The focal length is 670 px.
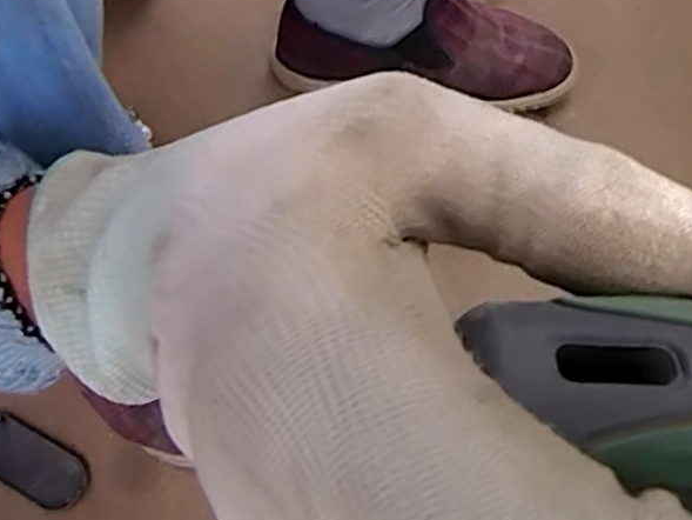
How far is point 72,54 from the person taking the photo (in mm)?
189

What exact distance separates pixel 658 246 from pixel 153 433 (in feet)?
1.222

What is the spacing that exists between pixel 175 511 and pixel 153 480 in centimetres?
2.4

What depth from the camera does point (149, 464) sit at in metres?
0.415

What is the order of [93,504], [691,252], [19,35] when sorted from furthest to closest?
[93,504] → [19,35] → [691,252]

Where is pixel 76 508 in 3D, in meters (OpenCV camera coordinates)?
(-0.174, 0.161, 0.411)

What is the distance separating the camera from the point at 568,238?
0.309 ft

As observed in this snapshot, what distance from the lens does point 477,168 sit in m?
0.099

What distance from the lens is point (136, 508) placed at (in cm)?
40.6

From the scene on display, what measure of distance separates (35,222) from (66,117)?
0.090 meters

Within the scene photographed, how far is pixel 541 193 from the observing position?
9.6 cm

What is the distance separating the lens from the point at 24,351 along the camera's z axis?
0.180 meters

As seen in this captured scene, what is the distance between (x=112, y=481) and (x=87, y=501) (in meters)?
0.020

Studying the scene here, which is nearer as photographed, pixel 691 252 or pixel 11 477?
pixel 691 252

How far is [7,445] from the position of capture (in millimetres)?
415

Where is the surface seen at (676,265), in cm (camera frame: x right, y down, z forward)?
(4.2, 0.1, 9.0)

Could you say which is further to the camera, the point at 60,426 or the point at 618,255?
the point at 60,426

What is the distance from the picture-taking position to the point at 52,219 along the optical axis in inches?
5.23

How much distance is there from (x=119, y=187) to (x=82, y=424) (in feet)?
1.124

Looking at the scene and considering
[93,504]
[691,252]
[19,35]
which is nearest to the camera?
[691,252]

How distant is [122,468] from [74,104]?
28.2cm

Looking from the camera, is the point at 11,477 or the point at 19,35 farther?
the point at 11,477

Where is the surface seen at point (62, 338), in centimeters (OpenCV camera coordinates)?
(-6.0, 1.7, 13.8)
